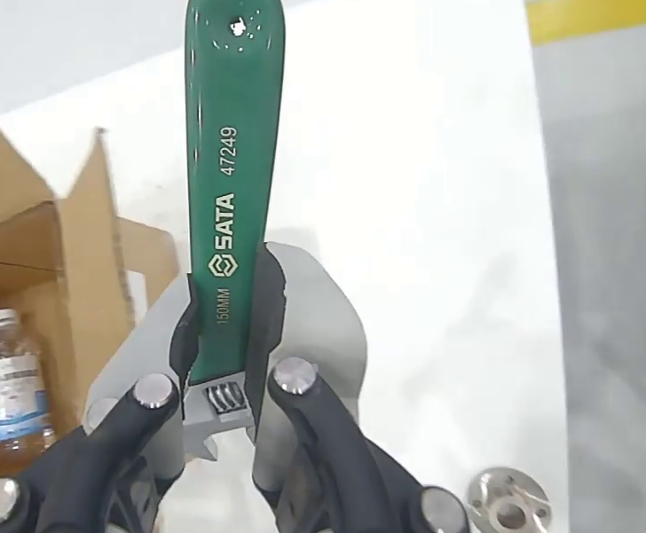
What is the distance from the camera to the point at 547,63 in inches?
38.12

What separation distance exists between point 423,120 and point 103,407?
0.368 metres

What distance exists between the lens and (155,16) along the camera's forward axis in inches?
48.47

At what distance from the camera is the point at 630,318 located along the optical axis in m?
0.866

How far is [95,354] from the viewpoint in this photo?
0.259 m

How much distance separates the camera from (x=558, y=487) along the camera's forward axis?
337 millimetres

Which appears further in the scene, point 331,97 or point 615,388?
point 615,388

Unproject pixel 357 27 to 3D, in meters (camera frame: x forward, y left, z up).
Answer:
(0.410, -0.029, 0.222)

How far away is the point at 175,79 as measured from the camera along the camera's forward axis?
457mm

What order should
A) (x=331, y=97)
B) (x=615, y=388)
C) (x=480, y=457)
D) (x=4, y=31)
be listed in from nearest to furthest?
(x=480, y=457)
(x=331, y=97)
(x=615, y=388)
(x=4, y=31)

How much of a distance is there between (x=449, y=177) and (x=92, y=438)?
35.5 cm

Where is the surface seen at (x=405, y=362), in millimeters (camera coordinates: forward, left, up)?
(375, -66, -81)

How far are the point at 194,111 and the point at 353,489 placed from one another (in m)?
0.087

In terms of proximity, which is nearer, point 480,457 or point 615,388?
point 480,457

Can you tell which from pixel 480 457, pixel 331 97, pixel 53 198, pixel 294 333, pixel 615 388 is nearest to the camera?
pixel 294 333

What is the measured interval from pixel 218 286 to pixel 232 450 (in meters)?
0.340

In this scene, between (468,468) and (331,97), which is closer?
(468,468)

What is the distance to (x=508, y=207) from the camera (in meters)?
0.365

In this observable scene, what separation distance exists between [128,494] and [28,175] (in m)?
0.305

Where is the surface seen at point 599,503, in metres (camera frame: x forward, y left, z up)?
(0.841, -0.504, -0.433)

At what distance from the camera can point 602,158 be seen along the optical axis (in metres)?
0.920

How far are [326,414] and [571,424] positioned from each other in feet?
3.106

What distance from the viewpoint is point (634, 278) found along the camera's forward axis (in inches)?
34.45
